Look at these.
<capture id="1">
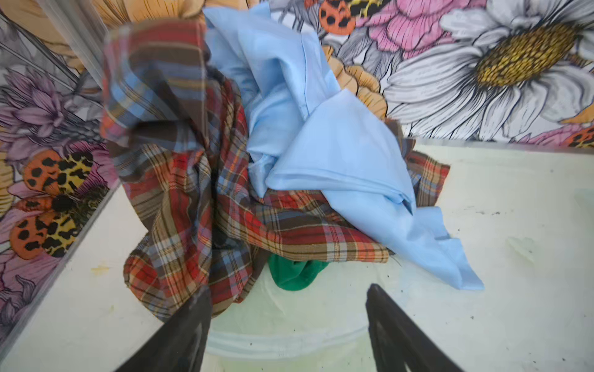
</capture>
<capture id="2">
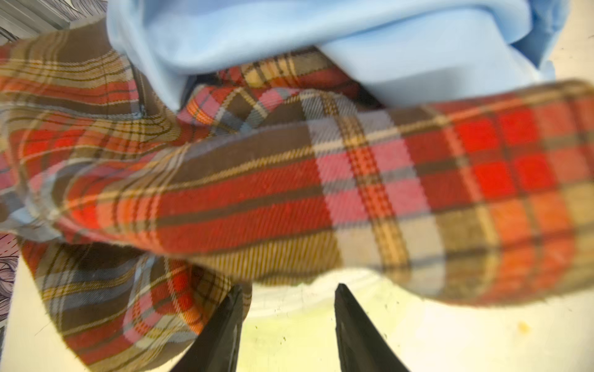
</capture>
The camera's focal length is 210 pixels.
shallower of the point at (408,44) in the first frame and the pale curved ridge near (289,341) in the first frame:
the pale curved ridge near (289,341) in the first frame
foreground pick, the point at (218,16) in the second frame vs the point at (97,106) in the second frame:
the point at (218,16) in the second frame
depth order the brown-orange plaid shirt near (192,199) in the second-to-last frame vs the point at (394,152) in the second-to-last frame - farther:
the point at (394,152) in the second-to-last frame
